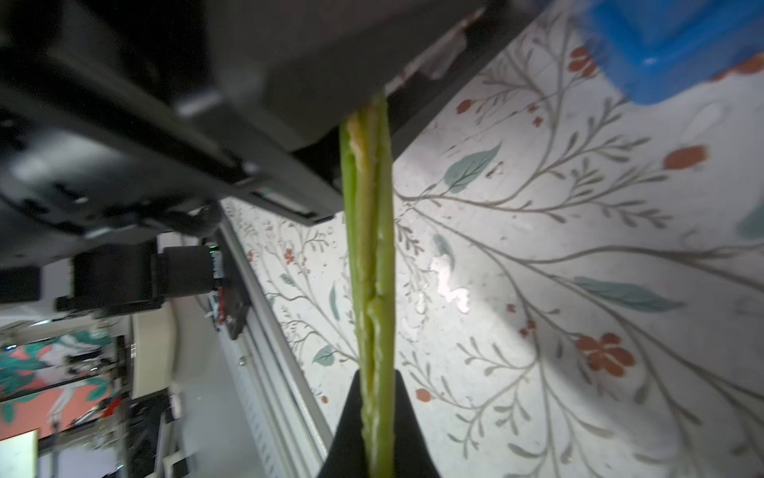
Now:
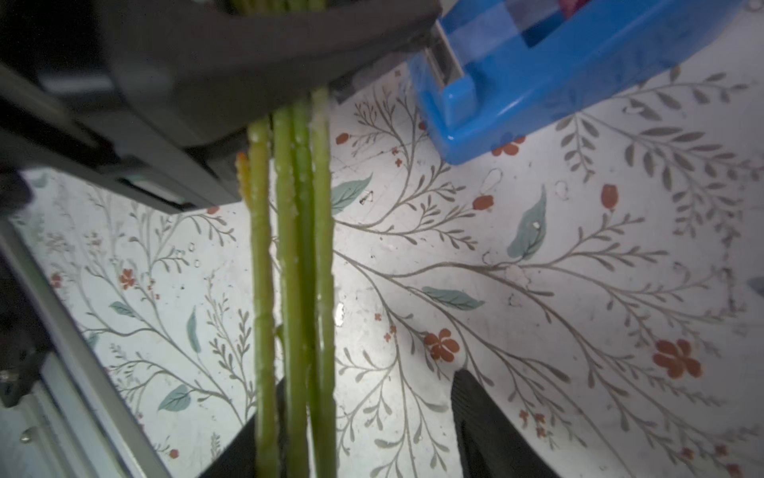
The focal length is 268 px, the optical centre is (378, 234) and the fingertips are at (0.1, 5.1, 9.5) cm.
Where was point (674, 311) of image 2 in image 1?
out of view
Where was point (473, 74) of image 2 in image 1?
out of view
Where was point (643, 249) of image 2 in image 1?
out of view
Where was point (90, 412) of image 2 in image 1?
[273, 353]
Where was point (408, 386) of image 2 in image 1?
[552, 394]
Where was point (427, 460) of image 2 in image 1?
out of view
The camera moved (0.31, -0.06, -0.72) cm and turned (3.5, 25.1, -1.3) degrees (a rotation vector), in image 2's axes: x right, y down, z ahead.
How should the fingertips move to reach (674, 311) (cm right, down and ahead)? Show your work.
Same point in image 1: out of view, so can't triangulate
Estimated depth ≈ 10.4 cm
Right of the camera ≈ 11.6 cm
Down from the camera ≈ 2.8 cm
From the fingertips = (right, down, depth) − fingertips = (11.6, 2.8, 10.4) − (0.1, 5.1, 9.5) = (11.5, -2.3, 0.9) cm
Between the fingers? no
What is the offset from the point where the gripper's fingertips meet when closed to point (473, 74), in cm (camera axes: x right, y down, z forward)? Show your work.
Same point in image 1: out of view, so can't triangulate
Estimated depth ≈ 10.0 cm
Right of the camera ≈ 3.6 cm
Down from the camera ≈ -5.6 cm
From the fingertips = (right, down, depth) − fingertips = (3.6, -5.6, 10.0) − (0.1, 5.1, 9.5) = (3.5, -10.7, 0.5) cm
Between the fingers? no
